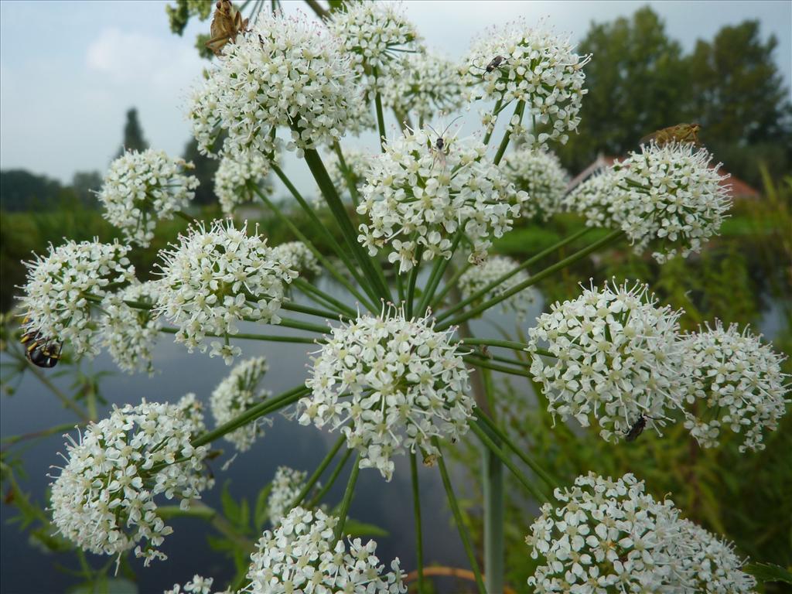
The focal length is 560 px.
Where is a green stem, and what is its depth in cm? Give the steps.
Position in the image: (532, 279)
Edges: (437, 329), (623, 232)
Apparent size = sqrt((623 - 437)^2 + (329 - 232)^2) = 210 px
True size: about 2.7 cm
Distance = focal length * true size / apparent size = 560 * 2.7 / 210 = 7.2 cm
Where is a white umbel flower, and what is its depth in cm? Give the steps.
Position in the image: (276, 90)
Edges: (192, 123), (349, 61)
Apparent size = sqrt((349 - 192)^2 + (123 - 61)^2) = 169 px
True size: about 2.1 cm
Distance = focal length * true size / apparent size = 560 * 2.1 / 169 = 7.0 cm
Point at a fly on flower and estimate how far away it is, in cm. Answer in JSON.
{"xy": [674, 134], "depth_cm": 8.3}
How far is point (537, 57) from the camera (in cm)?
7.5
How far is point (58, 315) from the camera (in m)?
0.074
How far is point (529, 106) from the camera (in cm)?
7.6
